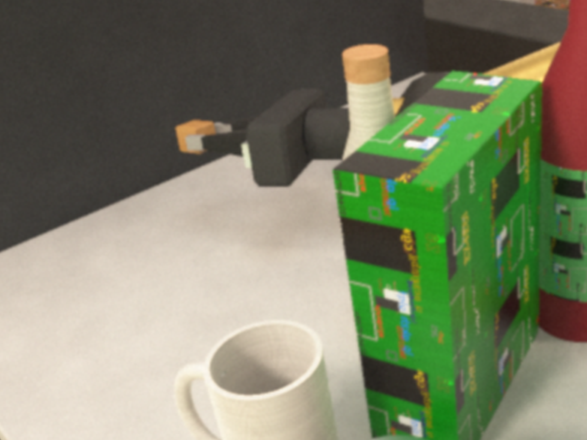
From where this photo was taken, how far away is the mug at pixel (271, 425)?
Estimated at 40.7 centimeters.
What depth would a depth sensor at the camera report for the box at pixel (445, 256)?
Looks like 38.0 centimeters.
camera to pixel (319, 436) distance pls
I'd say 42.7 centimeters.
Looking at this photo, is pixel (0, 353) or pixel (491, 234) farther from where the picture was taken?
I think pixel (0, 353).
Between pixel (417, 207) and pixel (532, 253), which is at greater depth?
Pixel (532, 253) is the farther one.
